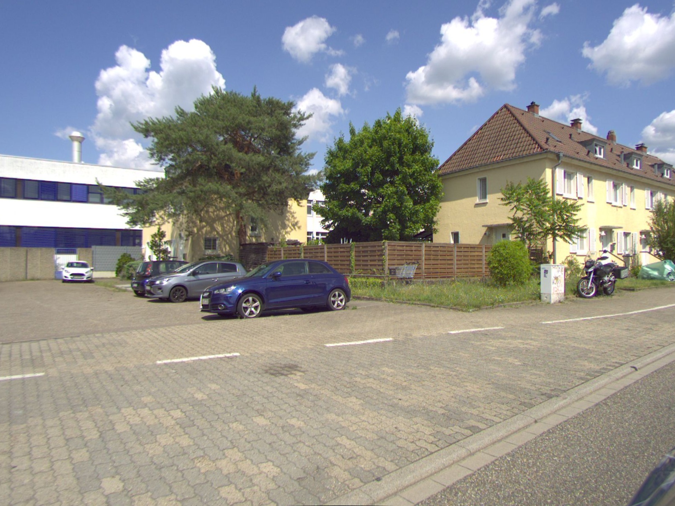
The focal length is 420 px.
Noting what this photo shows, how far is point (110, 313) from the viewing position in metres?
10.9

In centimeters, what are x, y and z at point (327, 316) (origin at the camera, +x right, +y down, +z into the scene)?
(-23, 140, 967)

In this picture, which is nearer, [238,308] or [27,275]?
[238,308]

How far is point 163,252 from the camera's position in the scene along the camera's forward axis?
27.1m

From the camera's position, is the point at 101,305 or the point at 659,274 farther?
the point at 659,274

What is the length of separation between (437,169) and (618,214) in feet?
36.1

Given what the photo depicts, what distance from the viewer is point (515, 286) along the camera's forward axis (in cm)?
1396

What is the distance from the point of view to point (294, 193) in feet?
75.8

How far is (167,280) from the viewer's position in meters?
14.3

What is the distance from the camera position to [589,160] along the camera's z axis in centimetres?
2259

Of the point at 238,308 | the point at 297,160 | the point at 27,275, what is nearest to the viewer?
the point at 238,308

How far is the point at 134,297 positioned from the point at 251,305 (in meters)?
9.23

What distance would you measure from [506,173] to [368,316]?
1647 centimetres

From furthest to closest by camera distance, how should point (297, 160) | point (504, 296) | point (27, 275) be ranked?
1. point (27, 275)
2. point (297, 160)
3. point (504, 296)

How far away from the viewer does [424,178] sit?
2425cm

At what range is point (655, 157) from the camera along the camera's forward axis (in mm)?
35389

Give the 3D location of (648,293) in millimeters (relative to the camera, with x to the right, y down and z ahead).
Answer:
(11145, 1388, 14893)

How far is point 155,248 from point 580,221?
25.1 meters

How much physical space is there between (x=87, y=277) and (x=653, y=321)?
1211 inches

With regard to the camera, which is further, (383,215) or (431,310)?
(383,215)

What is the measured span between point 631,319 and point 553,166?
1377 cm

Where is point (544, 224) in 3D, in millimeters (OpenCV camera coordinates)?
(8699, -1168, 17516)

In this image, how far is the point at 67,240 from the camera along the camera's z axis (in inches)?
1497
